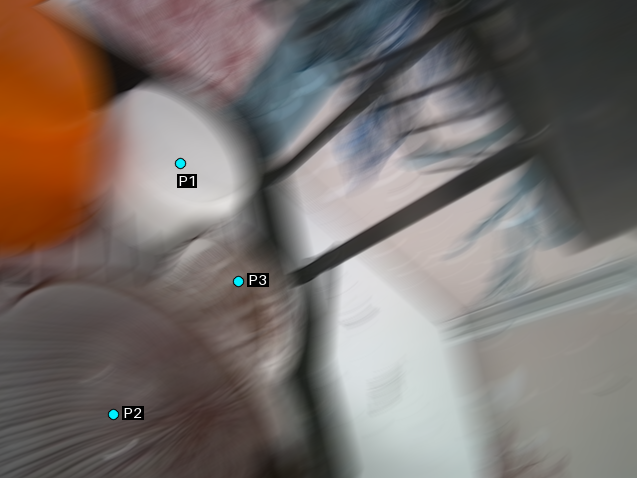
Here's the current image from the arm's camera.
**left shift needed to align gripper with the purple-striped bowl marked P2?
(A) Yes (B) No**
(A) Yes

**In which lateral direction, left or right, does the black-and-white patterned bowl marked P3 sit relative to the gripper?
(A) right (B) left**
(B) left

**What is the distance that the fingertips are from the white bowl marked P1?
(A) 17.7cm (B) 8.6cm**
(A) 17.7cm

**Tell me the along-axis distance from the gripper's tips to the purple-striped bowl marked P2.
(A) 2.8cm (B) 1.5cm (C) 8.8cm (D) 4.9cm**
(A) 2.8cm

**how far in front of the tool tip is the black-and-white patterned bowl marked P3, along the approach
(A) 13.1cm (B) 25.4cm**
(A) 13.1cm

